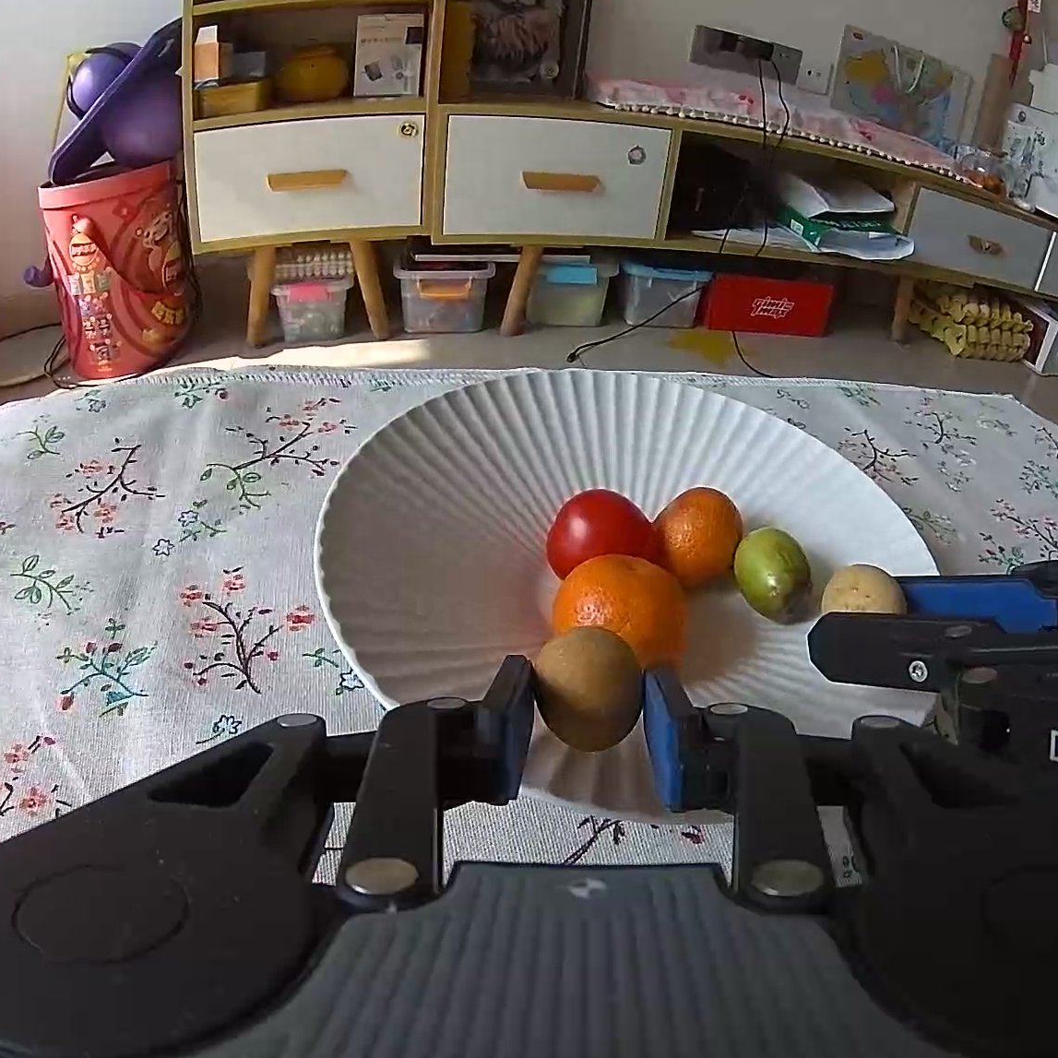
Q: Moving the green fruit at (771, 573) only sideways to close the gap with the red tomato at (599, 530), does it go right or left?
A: left
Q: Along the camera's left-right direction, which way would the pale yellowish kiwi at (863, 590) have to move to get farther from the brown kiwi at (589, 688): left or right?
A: right
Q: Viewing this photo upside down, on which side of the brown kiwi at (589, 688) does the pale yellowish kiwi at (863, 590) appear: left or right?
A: left
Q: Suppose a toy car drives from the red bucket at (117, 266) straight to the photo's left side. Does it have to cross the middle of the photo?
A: no
